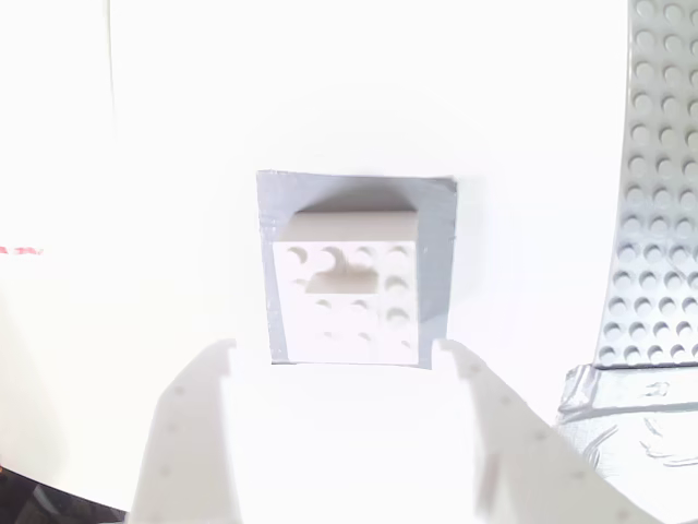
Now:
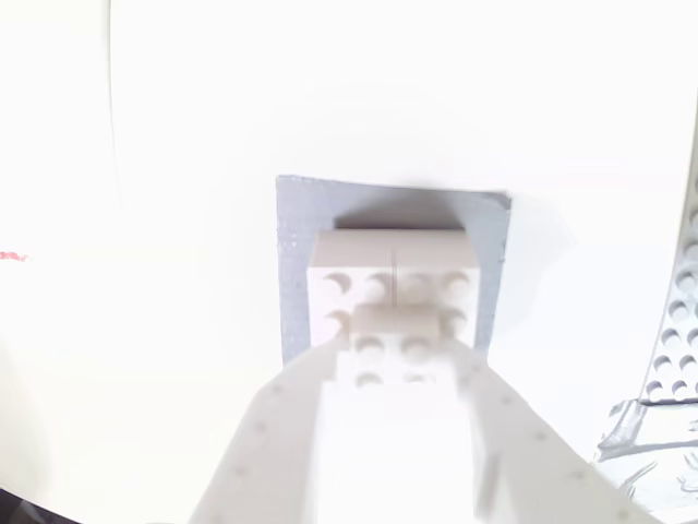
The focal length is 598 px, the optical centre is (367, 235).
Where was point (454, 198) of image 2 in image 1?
[407, 184]
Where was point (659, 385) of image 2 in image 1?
[610, 350]
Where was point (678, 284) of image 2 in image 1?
[619, 255]
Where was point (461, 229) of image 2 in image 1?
[414, 211]
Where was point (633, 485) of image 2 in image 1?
[597, 448]
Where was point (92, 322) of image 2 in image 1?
[102, 306]
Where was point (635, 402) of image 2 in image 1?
[589, 366]
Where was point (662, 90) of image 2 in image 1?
[590, 81]
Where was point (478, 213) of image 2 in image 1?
[428, 196]
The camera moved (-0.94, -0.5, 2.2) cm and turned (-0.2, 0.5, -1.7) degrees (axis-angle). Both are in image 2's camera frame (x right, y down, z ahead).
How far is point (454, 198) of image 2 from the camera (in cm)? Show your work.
Match in image 1: (407, 184)
Lens distortion: small
Corrected for the turn = (407, 184) rotated by (0.2, -0.5, 1.7) degrees = (403, 183)
Disparity in x = 403 - 454 = -51 px
Pixels from centre = 403 - 367 = 36 px
Depth = (focal length · move right - pixels from centre · move ahead) / disparity = (598 · (-0.94) - 36 · 2.2) / (-51) = (-562.12 - 79.2) / (-51) = -641.32 / (-51) = 12.6 cm
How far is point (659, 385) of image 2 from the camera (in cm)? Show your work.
Match in image 1: (610, 350)
Lens distortion: too large to triangulate
Estimated depth ≈ 13.6 cm
